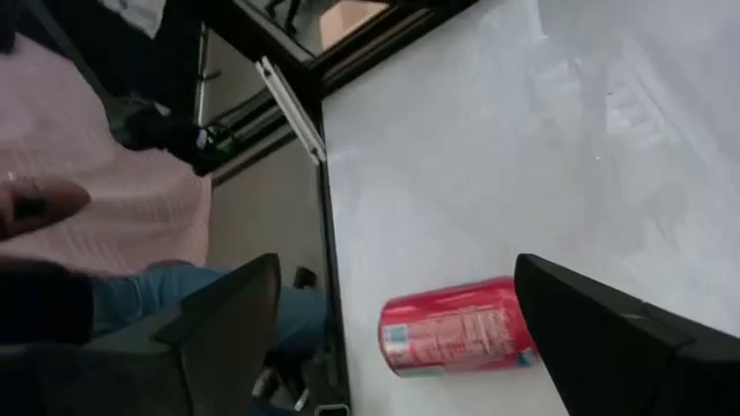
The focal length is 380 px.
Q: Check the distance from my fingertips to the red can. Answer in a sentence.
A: Distance is 17.5 centimetres.
